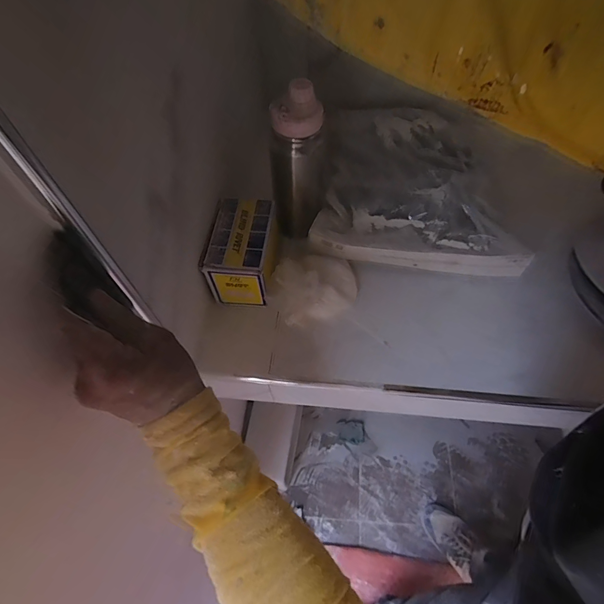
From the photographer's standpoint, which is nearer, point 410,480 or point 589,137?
point 589,137

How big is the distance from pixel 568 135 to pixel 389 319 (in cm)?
39.7

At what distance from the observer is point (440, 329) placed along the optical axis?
1.839ft

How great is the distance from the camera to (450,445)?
134.0cm

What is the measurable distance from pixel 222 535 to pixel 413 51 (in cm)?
33.8

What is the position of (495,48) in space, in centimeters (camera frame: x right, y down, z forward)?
(9.1, -12.0, 16.7)

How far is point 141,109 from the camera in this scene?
33.2cm

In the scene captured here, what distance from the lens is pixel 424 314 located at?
56.9cm

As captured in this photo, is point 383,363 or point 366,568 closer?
point 383,363

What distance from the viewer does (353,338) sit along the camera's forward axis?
0.537 meters

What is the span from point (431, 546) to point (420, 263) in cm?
106.6

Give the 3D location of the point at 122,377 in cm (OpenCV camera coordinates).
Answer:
(-12.2, 5.1, 25.5)

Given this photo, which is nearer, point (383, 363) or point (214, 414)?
point (214, 414)

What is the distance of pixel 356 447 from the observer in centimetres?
132.2

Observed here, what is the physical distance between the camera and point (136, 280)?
13.67 inches

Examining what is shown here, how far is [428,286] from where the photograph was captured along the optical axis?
587mm

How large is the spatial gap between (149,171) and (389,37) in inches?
9.83

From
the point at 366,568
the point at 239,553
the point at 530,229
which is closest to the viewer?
the point at 239,553

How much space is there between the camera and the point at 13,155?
0.208 m

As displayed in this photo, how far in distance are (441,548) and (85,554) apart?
3.506 feet

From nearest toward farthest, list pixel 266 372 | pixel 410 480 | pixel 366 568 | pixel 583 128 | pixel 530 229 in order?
pixel 583 128 < pixel 266 372 < pixel 530 229 < pixel 366 568 < pixel 410 480

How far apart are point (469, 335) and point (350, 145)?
0.420 m

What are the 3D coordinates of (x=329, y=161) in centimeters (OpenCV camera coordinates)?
(5.1, -25.7, 66.3)
